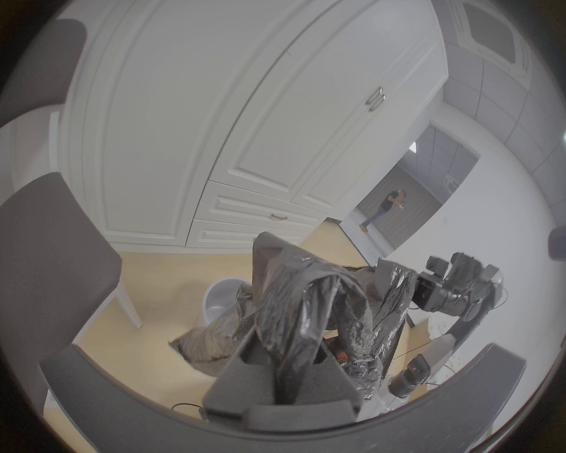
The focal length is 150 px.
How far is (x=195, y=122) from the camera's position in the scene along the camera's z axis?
0.313 meters

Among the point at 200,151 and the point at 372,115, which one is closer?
the point at 200,151

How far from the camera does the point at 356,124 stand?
527 mm

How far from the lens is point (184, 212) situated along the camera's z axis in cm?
50.9

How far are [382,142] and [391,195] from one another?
3.607m

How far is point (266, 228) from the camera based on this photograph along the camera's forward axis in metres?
0.826

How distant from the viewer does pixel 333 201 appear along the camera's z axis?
3.021 feet

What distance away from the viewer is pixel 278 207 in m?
0.736

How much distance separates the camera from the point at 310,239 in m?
1.633

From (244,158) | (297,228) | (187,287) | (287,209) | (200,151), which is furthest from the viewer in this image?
(297,228)

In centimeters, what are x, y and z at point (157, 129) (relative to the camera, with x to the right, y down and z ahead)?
(-31.3, -24.5, 27.4)

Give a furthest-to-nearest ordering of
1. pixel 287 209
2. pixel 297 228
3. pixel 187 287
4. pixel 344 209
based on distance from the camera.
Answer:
pixel 344 209 → pixel 297 228 → pixel 287 209 → pixel 187 287

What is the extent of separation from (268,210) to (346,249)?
5.699 feet

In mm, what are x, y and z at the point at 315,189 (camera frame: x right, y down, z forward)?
(173, -188, 756)

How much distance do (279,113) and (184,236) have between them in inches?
23.64

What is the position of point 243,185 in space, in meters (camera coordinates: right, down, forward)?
(-0.143, -0.154, 0.545)

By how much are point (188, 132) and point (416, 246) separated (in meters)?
2.468

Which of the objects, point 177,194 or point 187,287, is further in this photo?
point 187,287

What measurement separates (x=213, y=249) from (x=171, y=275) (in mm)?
253

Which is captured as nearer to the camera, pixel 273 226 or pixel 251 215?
pixel 251 215

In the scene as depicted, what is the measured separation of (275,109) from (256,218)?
47.1cm

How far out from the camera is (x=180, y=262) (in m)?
0.648

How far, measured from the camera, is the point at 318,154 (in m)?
0.583
